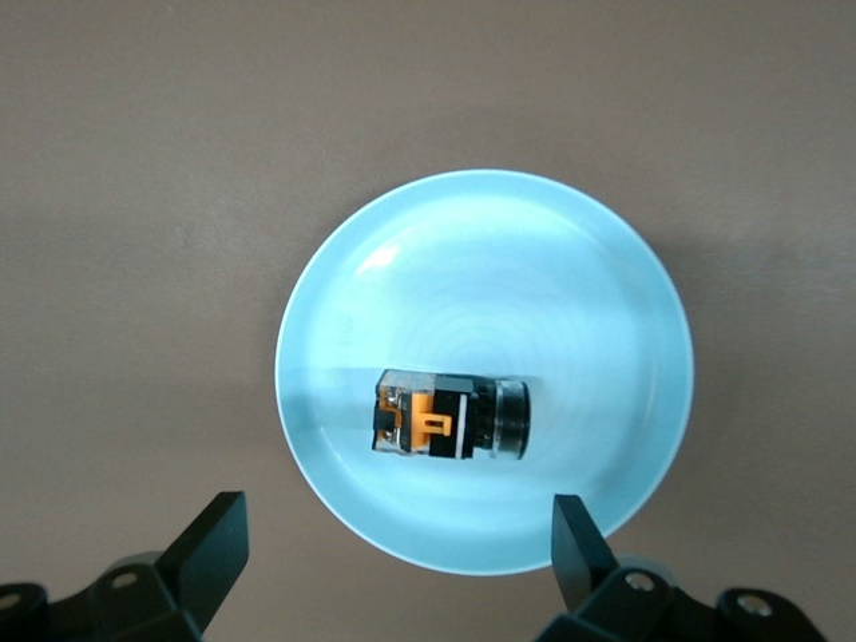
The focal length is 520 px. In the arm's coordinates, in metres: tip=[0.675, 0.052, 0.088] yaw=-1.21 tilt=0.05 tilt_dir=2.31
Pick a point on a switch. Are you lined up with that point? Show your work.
Switch: pixel (448, 417)
Where the gripper would land: (414, 461)
Offset right in the picture ≈ 0.015 m
Offset up in the picture ≈ 0.019 m
Picture right, in the arm's axes = (cos(yaw), sin(yaw)) = (cos(-1.21), sin(-1.21)) = (0.353, -0.936)
Picture up, in the arm's axes = (-sin(yaw), cos(yaw)) = (0.936, 0.353)
Move = offset right × picture right + offset up × picture up = 0.015 × (0.353, -0.936) + 0.019 × (0.936, 0.353) = (0.023, -0.007) m
Target = tip + move = (0.675, 0.052) + (0.023, -0.007) = (0.698, 0.045) m
Distance to move = √(0.023² + (-0.007)²) = 0.024 m
Lined up (within 0.02 m)? 0.024 ≥ 0.02, so no
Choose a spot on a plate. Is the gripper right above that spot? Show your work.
Plate: pixel (589, 268)
Where the gripper would land: (414, 461)
Offset right in the picture ≈ 0.078 m
Offset up in the picture ≈ 0.080 m
Picture right, in the arm's axes = (cos(yaw), sin(yaw)) = (cos(-1.21), sin(-1.21)) = (0.353, -0.936)
Picture up, in the arm's axes = (-sin(yaw), cos(yaw)) = (0.936, 0.353)
Move = offset right × picture right + offset up × picture up = 0.078 × (0.353, -0.936) + 0.080 × (0.936, 0.353) = (0.102, -0.045) m
Target = tip + move = (0.675, 0.052) + (0.102, -0.045) = (0.777, 0.007) m
Distance to move = √(0.102² + (-0.045)²) = 0.111 m
Lined up (within 0.02 m)? 0.111 ≥ 0.02, so no
